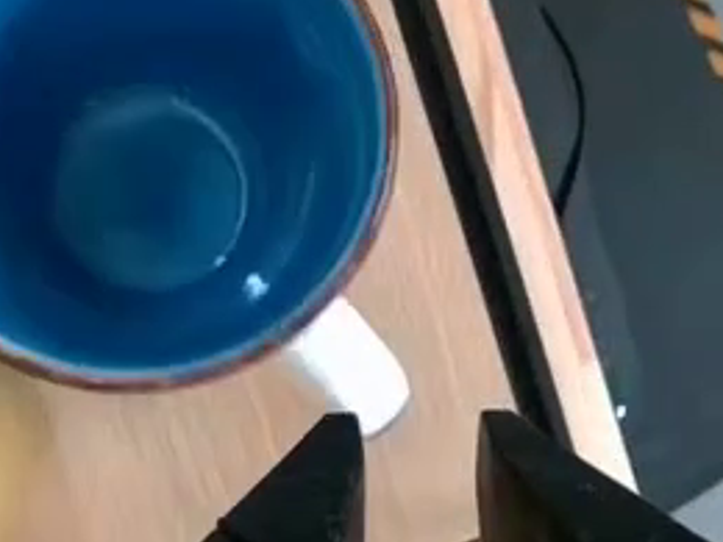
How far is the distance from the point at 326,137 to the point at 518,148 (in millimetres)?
143

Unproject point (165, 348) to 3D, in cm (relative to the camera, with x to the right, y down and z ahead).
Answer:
(-3.6, 1.4, 16.5)

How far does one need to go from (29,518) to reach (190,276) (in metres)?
0.077

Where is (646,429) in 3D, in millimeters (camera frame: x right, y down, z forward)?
(368, 206, 1173)

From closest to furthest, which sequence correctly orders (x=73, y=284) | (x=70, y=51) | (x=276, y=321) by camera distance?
(x=276, y=321), (x=70, y=51), (x=73, y=284)

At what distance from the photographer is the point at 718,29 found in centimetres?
125.1

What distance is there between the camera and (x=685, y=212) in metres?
1.206

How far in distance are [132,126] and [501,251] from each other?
11.7 centimetres

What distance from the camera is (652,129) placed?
1204 mm

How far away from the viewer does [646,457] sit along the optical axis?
46.10 inches

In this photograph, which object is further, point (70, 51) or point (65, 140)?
point (65, 140)

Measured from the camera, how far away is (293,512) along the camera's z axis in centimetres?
7.6

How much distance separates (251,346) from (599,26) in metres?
1.149

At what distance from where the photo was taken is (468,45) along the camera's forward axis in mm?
291

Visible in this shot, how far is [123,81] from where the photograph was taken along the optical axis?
0.226 metres

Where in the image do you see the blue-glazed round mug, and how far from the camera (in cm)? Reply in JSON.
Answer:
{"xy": [126, 115], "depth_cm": 23.3}

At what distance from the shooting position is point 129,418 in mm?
241

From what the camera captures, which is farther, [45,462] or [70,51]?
[45,462]
